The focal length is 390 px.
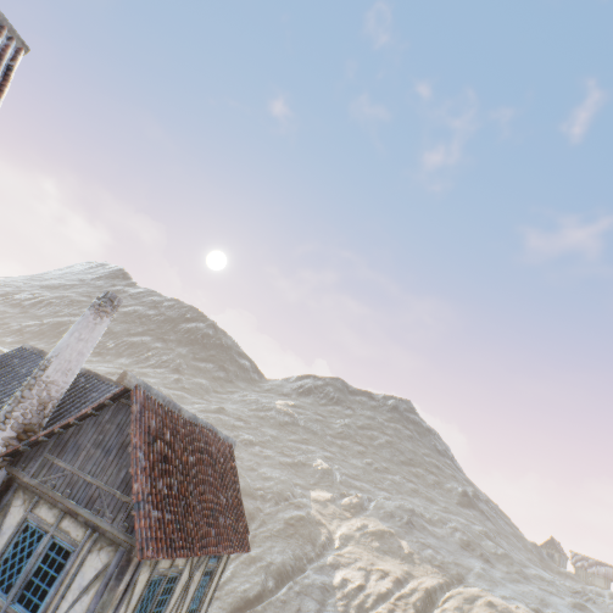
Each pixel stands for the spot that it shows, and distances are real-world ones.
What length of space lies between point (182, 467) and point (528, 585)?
62146mm

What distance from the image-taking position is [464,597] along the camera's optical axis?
39.8 metres

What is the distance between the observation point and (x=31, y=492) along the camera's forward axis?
379 inches

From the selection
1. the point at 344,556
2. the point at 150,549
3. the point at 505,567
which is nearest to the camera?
the point at 150,549

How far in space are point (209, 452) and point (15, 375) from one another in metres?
7.22

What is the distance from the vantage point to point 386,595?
38527mm

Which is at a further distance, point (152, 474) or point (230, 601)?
point (230, 601)

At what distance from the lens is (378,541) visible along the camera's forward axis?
49.3 metres

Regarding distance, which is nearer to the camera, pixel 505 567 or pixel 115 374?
pixel 505 567

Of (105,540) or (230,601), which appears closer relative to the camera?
(105,540)

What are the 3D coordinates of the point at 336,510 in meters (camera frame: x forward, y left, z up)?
(55.35, -4.14, -27.55)

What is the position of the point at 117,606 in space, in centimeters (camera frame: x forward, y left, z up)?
(844, 389, -611)

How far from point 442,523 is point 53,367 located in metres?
69.7

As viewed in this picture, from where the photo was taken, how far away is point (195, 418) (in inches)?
524

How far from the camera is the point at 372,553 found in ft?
152

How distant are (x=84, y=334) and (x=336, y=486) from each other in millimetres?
60233

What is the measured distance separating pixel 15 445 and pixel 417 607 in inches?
1600

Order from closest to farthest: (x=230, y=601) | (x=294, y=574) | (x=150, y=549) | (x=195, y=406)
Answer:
1. (x=150, y=549)
2. (x=230, y=601)
3. (x=294, y=574)
4. (x=195, y=406)

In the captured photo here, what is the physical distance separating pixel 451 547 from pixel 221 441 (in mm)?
54570

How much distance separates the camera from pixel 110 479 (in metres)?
9.31

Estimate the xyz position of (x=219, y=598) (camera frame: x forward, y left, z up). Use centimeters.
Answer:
(3214, 679, -2272)

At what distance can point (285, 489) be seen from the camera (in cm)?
5483

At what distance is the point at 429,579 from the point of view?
144 ft
